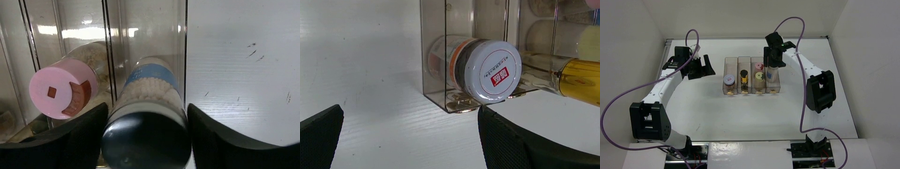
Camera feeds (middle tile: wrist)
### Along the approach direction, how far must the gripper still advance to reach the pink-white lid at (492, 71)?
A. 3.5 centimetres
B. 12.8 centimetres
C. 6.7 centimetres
C

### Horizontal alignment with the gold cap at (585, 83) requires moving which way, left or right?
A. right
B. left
A

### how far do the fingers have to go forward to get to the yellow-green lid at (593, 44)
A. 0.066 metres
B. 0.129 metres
B

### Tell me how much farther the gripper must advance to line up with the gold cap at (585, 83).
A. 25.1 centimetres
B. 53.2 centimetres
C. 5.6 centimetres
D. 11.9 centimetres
C

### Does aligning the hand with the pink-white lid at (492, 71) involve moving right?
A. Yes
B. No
A

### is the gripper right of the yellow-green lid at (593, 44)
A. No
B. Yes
A

